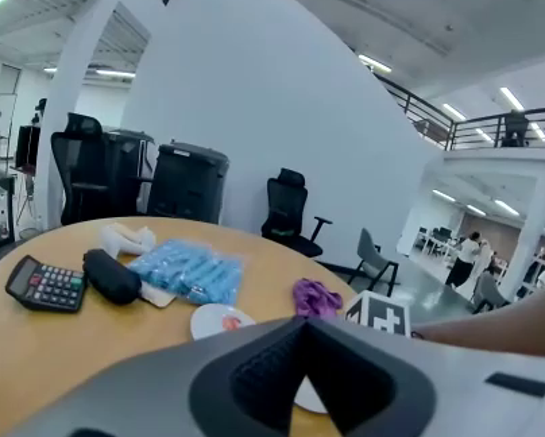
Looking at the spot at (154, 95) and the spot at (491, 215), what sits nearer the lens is the spot at (154, 95).
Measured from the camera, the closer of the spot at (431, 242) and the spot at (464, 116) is the spot at (464, 116).
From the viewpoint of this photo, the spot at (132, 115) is 2.05 metres away.
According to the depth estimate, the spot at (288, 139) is 2.16 metres from the camera.
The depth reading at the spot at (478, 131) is 2.82 metres.
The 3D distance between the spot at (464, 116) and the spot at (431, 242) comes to 3.80 metres.
